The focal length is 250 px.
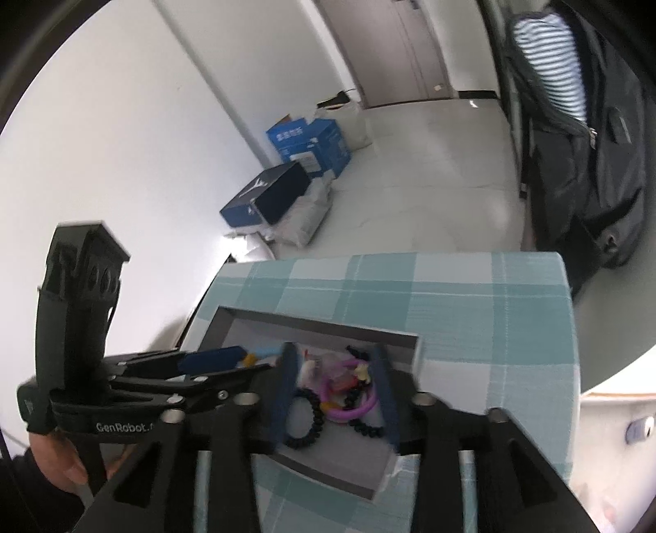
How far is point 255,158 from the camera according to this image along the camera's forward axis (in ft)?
3.71

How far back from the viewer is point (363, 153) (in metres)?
1.33

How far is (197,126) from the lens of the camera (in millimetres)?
818

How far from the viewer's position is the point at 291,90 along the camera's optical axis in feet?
4.11

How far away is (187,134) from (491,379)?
120.4cm

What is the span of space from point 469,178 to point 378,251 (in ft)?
1.77

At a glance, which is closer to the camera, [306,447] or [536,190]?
[306,447]

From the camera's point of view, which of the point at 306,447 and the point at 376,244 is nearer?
the point at 306,447

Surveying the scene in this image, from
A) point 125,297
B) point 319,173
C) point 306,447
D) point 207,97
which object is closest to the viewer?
point 306,447

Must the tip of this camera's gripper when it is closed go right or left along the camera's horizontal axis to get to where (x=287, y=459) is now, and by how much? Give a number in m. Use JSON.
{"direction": "left", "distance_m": 0.033}

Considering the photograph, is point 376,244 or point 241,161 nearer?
point 376,244

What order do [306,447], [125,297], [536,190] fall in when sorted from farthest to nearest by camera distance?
[125,297]
[536,190]
[306,447]

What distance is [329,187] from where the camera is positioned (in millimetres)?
1124

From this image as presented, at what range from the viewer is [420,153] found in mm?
1143

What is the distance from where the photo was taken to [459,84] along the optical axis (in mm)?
1392

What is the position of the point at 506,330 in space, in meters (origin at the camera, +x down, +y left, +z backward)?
(0.036, -0.134, -0.163)

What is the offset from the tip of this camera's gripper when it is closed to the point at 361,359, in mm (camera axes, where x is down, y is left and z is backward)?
(20, -18, -56)

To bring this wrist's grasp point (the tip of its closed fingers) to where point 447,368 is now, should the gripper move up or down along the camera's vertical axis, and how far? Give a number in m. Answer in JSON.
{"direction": "down", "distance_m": 0.027}

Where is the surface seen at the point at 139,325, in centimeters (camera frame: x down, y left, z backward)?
(15.9, 76.4, -75.7)

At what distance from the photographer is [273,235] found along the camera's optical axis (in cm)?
100.4

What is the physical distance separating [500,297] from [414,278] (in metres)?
0.08

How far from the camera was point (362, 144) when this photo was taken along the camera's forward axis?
1.35 metres

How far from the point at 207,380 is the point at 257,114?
4.663ft

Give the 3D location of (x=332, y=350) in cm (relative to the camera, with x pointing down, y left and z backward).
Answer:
(5.4, 0.2, -20.3)

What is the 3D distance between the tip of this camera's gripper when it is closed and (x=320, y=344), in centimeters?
7.6

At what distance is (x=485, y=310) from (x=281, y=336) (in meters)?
0.18

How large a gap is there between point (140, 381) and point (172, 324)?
3.219 ft
